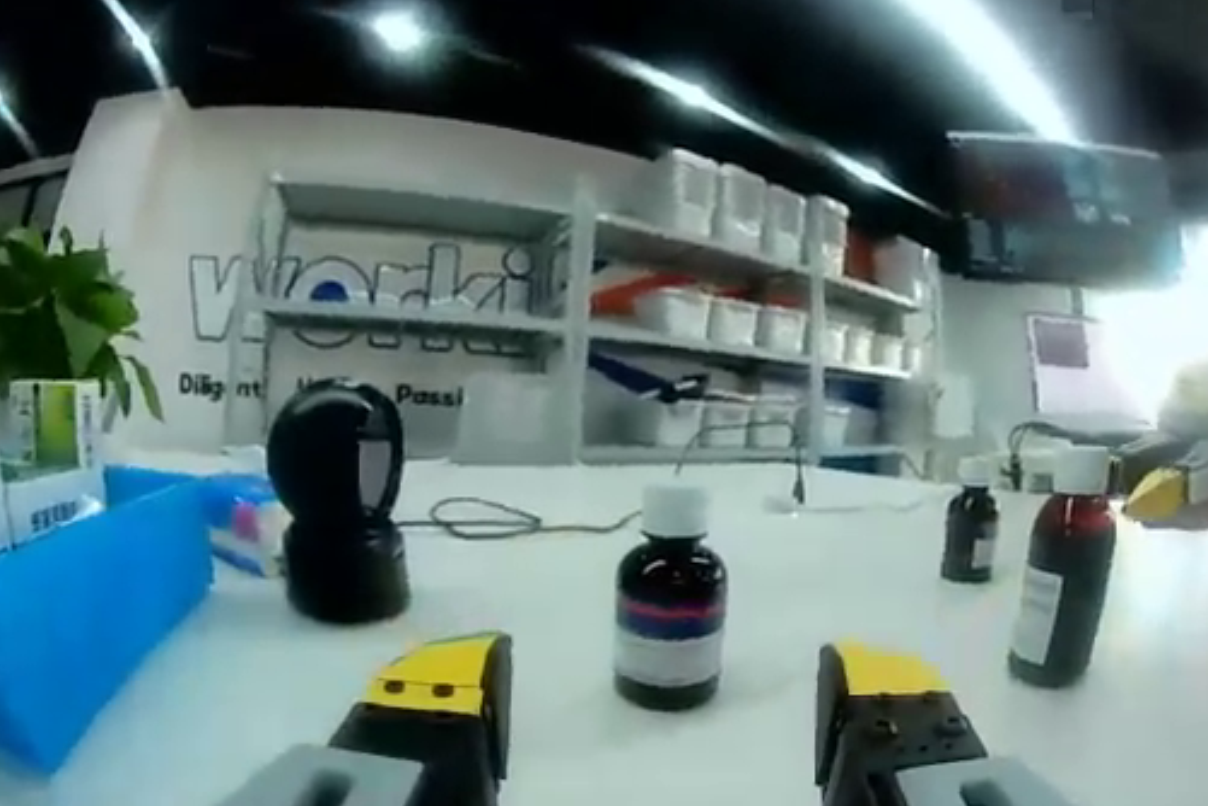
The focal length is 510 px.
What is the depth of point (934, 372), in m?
3.631
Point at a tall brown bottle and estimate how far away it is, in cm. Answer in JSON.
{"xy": [1059, 570], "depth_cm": 16.9}
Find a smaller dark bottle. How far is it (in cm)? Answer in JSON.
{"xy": [968, 529], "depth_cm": 33.8}
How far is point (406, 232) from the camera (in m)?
2.289
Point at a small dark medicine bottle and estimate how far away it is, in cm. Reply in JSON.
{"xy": [669, 616], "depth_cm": 19.0}
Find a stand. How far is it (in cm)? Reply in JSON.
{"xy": [338, 505], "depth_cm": 23.7}
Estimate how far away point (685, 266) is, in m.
2.917
